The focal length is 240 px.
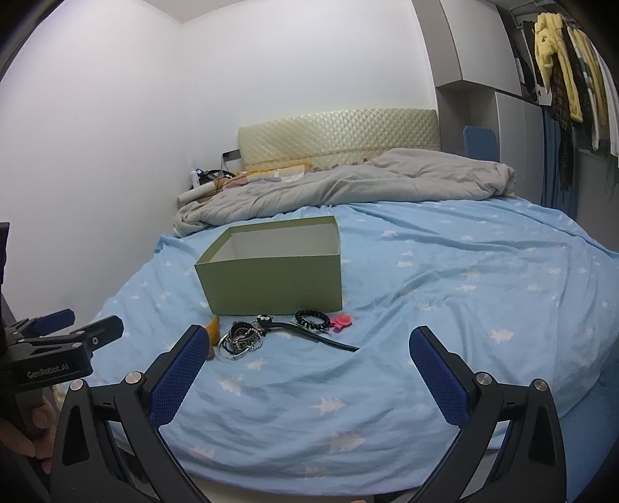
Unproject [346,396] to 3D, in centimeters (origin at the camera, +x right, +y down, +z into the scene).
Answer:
(4.6, 15.9, 24.0)

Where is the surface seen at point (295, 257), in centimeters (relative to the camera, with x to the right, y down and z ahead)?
(-1.7, -0.2, 35.2)

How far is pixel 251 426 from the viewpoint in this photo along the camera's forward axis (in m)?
0.220

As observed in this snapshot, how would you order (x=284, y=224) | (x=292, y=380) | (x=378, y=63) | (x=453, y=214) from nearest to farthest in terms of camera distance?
(x=292, y=380)
(x=284, y=224)
(x=453, y=214)
(x=378, y=63)

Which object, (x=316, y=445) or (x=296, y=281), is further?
(x=296, y=281)

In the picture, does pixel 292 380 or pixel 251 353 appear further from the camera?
pixel 251 353

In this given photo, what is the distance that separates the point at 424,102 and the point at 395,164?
1092 millimetres

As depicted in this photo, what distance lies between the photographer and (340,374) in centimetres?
26.8

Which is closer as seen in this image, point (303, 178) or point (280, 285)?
point (280, 285)

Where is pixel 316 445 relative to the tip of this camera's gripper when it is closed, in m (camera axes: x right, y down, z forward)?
(0.009, 0.161, 0.065)

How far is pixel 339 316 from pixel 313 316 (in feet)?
0.151

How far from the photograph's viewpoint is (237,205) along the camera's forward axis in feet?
3.220

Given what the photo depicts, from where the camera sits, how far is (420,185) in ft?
2.822

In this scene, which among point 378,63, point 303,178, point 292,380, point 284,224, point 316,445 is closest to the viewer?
point 316,445

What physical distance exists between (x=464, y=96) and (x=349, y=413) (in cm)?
252.9

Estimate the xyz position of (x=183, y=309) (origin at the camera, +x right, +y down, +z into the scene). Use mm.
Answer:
(-258, 107, 446)

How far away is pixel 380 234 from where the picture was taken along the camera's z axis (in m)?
0.611

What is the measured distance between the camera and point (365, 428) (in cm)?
20.1

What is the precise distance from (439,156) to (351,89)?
3.643 feet

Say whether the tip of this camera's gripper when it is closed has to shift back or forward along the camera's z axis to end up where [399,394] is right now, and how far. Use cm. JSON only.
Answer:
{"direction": "forward", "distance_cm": 9.8}

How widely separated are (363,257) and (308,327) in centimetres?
24.3

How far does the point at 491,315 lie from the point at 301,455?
13.28 inches

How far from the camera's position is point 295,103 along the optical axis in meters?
1.741

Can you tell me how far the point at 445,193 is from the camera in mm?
830

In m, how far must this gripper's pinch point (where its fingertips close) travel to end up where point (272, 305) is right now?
0.273

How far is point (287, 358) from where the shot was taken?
0.307 metres

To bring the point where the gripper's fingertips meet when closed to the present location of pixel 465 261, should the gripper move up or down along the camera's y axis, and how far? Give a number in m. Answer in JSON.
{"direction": "up", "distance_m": 0.030}
